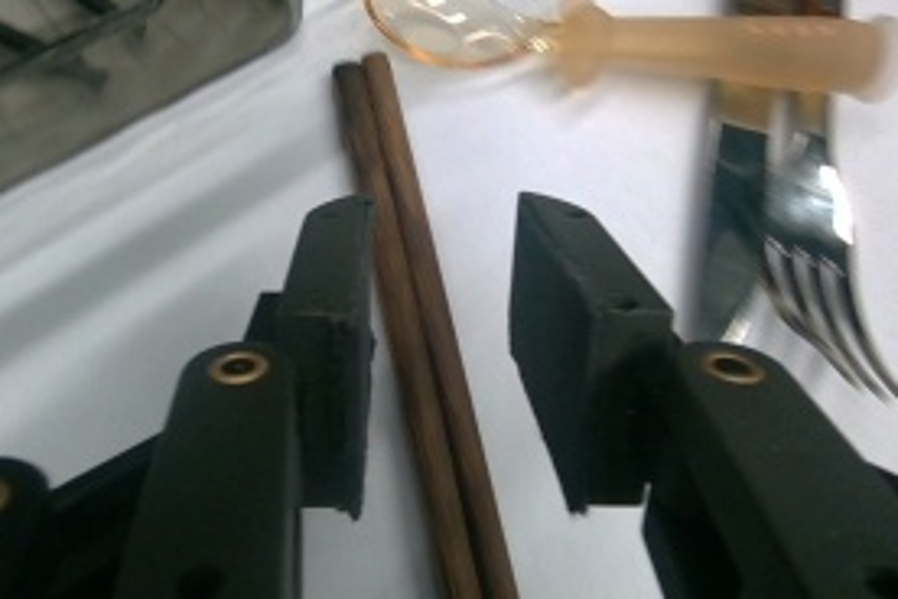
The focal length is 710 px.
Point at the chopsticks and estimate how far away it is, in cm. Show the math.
Pixel: (408, 291)
Edge pixels: (389, 338), (449, 324)
Span in pixels = √((449 - 389)² + (338 - 324)²) = 62 px
Actual span ≈ 1.2 cm
Depth = focal length · actual span / span in pixels = 710 · 1.2 / 62 = 13.7 cm
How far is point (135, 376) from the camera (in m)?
0.13
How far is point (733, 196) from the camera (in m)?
0.16
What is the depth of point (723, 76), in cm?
17.2
